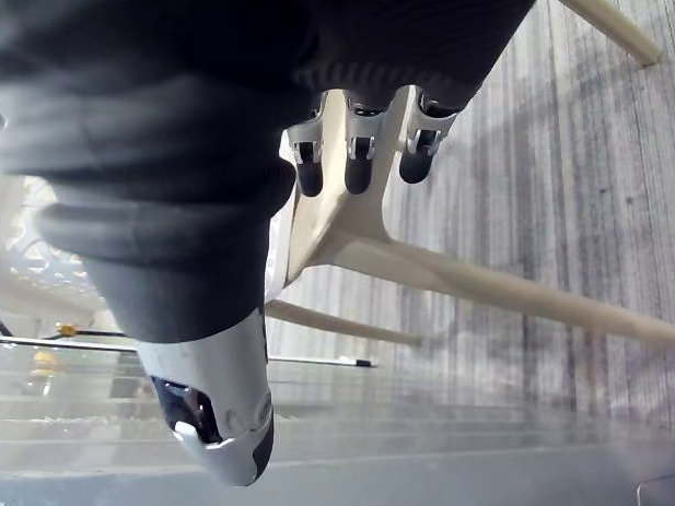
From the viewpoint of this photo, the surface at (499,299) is twenty-five centimetres away.
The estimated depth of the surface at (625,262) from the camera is forty-two centimetres.
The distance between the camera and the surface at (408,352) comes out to seventy-five centimetres.
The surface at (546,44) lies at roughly fifty-eight centimetres from the camera.
